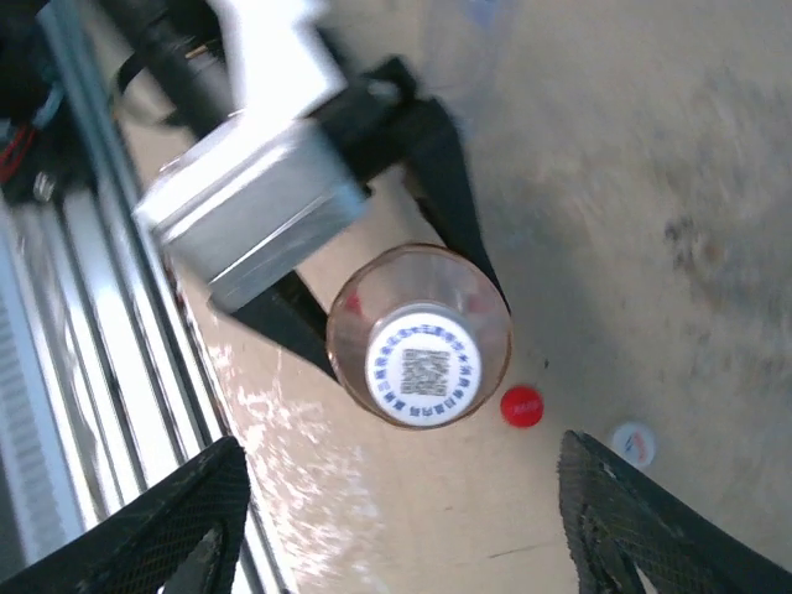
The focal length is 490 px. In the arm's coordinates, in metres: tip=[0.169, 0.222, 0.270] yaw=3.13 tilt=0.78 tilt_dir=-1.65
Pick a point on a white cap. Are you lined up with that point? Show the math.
White cap: at (422, 358)
Where the gripper would land if it went straight down: (383, 445)
Offset right in the picture ≈ 0.007 m
Offset up in the picture ≈ 0.023 m
Picture right, in the arm's axes = (cos(yaw), sin(yaw)) = (cos(3.13), sin(3.13)) = (-1.000, 0.012)
Picture up, in the arm's axes = (-sin(yaw), cos(yaw)) = (-0.012, -1.000)
Move = offset right · picture right + offset up · picture up = 0.007 · (-1.000, 0.012) + 0.023 · (-0.012, -1.000) = (-0.007, -0.023) m
Target = tip + move = (0.169, 0.222) + (-0.007, -0.023) = (0.162, 0.199) m
Length of the move = √((-0.007)² + (-0.023)²) = 0.024 m
Lined up (within 0.02 m)? 0.024 ≥ 0.02, so no
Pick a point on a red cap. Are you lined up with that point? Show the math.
Red cap: at (521, 402)
Where the gripper would land if it went straight down: (383, 445)
Offset right in the picture ≈ 0.101 m
Offset up in the picture ≈ 0.029 m
Picture right, in the arm's axes = (cos(yaw), sin(yaw)) = (cos(3.13), sin(3.13)) = (-1.000, 0.012)
Picture up, in the arm's axes = (-sin(yaw), cos(yaw)) = (-0.012, -1.000)
Move = offset right · picture right + offset up · picture up = 0.101 · (-1.000, 0.012) + 0.029 · (-0.012, -1.000) = (-0.101, -0.028) m
Target = tip + move = (0.169, 0.222) + (-0.101, -0.028) = (0.068, 0.194) m
Length of the move = √((-0.101)² + (-0.028)²) = 0.105 m
Lined up (within 0.02 m)? 0.105 ≥ 0.02, so no
